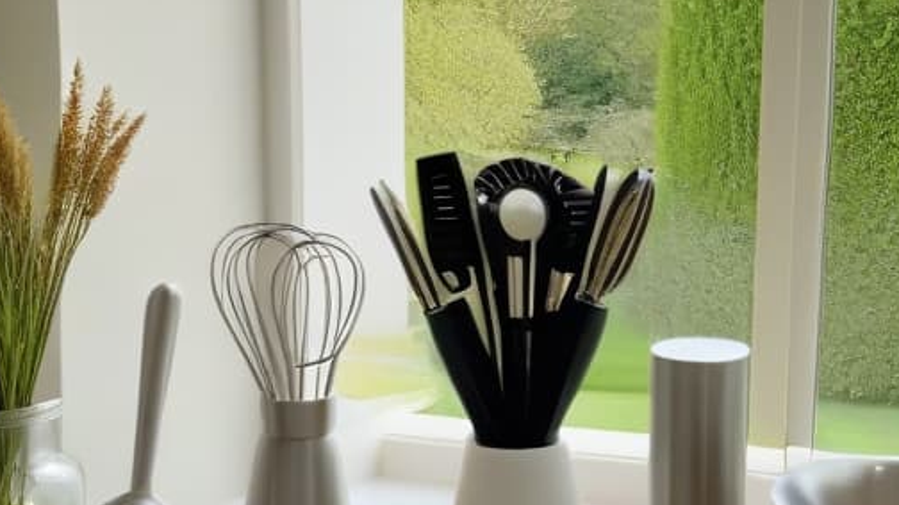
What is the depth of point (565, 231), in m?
1.382
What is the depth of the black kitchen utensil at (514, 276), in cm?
138.0
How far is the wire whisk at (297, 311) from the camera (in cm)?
169.9
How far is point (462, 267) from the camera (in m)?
1.367
